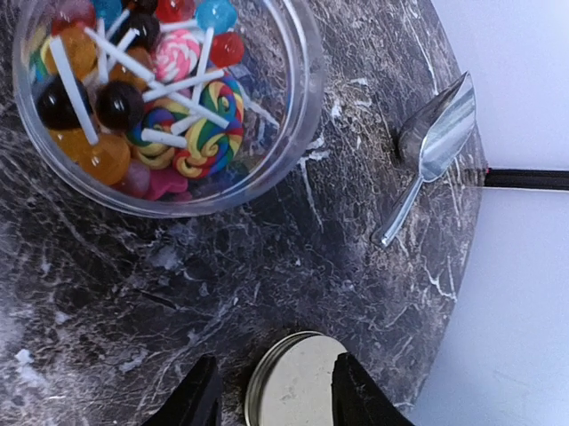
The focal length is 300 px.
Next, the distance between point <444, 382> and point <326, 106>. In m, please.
0.467
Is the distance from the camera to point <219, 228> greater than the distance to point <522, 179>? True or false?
false
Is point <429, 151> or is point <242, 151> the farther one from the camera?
point <429, 151>
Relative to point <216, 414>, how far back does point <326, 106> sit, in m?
0.094
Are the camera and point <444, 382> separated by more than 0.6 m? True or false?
false
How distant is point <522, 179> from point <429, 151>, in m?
0.479
